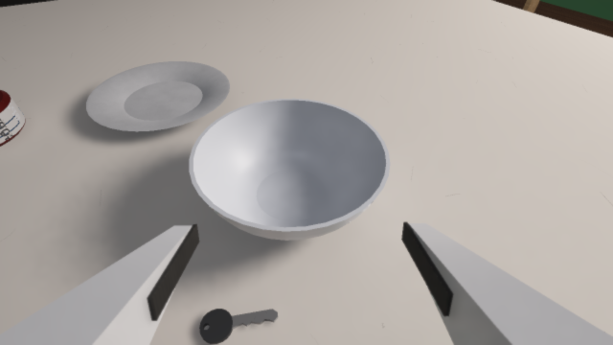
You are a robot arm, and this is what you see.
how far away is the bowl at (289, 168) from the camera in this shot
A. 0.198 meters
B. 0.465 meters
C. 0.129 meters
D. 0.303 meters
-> D.
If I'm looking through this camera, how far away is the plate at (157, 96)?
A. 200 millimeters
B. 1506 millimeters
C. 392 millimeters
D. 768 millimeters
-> C.
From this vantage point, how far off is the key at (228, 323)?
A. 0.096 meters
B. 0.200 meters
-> B.
